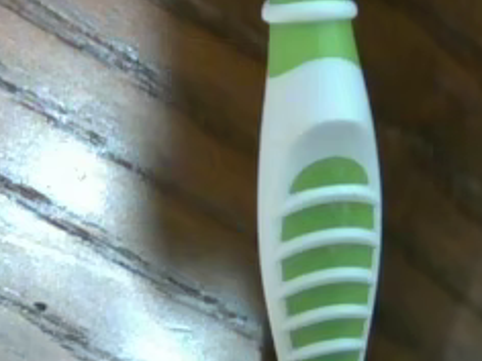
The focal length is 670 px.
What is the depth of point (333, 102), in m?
0.07
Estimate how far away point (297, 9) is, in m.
0.07
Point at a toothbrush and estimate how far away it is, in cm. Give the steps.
Location: (317, 166)
Endpoints: (258, 208), (378, 208)
Size in the image = 378 − 258 = 120 px
True size ≈ 1.4 cm
Distance = focal length × true size ÷ size in the image = 670 × 1.4 ÷ 120 = 7.8 cm
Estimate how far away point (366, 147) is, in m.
0.07
